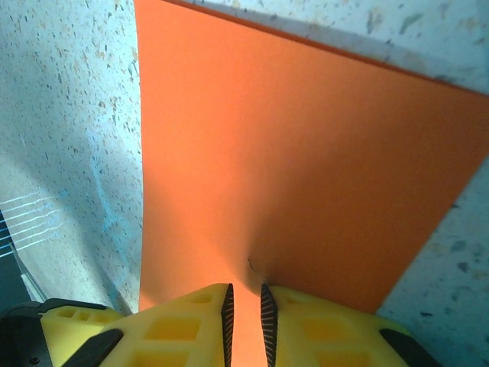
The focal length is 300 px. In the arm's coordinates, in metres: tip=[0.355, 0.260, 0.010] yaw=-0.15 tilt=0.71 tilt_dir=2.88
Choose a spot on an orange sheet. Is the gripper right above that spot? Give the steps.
Orange sheet: at (306, 160)
Where the gripper would land: (257, 291)
Error right in the picture: about 0.016 m
Error up in the picture: about 0.047 m
Picture right, in the arm's axes = (cos(yaw), sin(yaw)) = (cos(-0.15), sin(-0.15)) = (0.989, -0.149)
Picture up, in the arm's axes = (-sin(yaw), cos(yaw)) = (0.149, 0.989)
Move = error right * picture right + error up * picture up = 0.016 * (0.989, -0.149) + 0.047 * (0.149, 0.989) = (0.023, 0.044) m
Goal = tip + move = (0.355, 0.260) + (0.023, 0.044) = (0.378, 0.304) m
Length of the move = sqrt(0.023^2 + 0.044^2) = 0.050 m
Lined up (within 0.02 m)? 0.050 >= 0.02, so no
